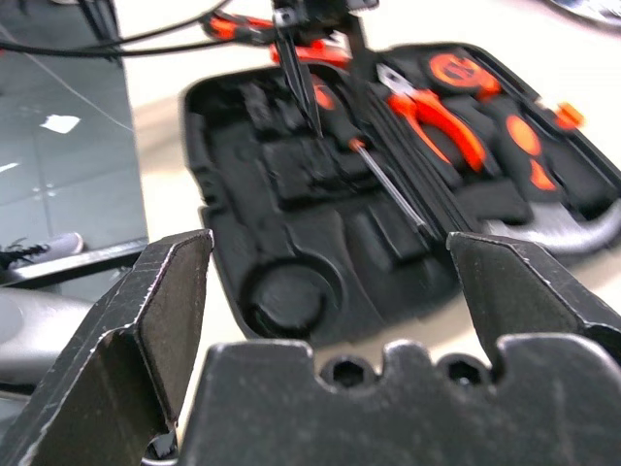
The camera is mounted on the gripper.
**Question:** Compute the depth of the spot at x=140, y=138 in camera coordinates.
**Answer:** 13.5 in.

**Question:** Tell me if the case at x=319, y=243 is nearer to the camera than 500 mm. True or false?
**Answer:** True.

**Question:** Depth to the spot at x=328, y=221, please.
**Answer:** 9.5 in.

